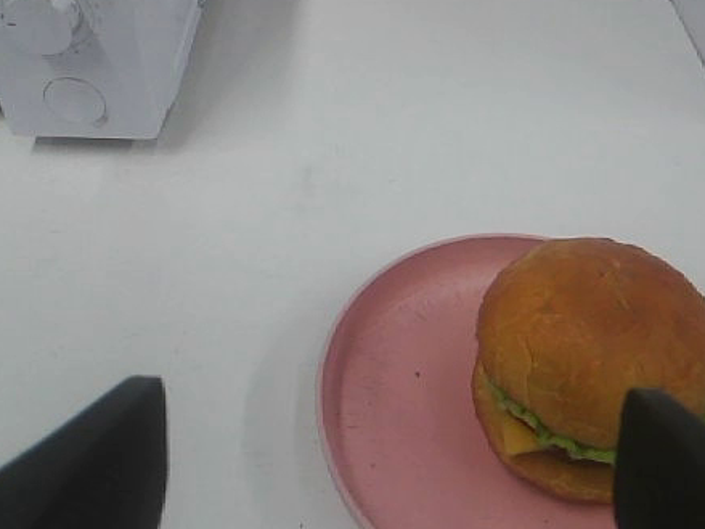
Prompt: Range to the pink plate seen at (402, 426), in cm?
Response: 38.9 centimeters

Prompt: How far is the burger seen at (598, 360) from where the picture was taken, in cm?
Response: 29.5 centimeters

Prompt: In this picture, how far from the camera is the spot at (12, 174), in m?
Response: 0.525 meters

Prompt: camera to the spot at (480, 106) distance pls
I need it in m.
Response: 0.568 meters

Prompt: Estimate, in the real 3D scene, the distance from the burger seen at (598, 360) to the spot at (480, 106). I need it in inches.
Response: 12.3 inches

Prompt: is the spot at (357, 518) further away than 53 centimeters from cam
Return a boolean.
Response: false

